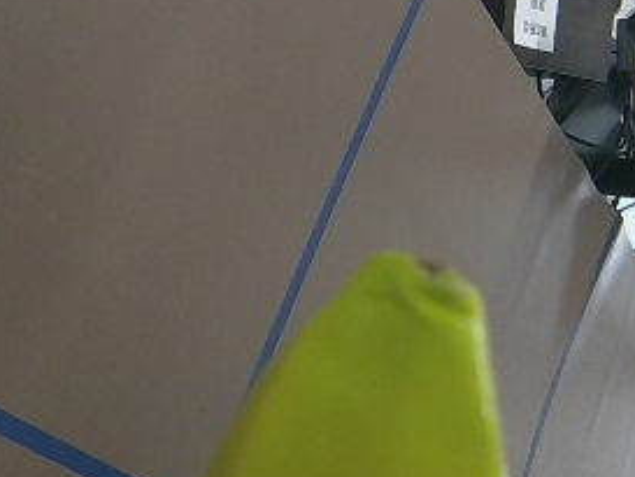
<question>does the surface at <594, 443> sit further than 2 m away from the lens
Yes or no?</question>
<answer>no</answer>
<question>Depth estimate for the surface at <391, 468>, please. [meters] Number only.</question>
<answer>0.117</answer>
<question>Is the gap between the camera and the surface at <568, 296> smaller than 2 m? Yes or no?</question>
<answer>yes</answer>
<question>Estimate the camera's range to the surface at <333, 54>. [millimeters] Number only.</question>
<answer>638</answer>
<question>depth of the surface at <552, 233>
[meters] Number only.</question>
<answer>0.928</answer>
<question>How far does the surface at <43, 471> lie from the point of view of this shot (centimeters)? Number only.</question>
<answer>50.3</answer>
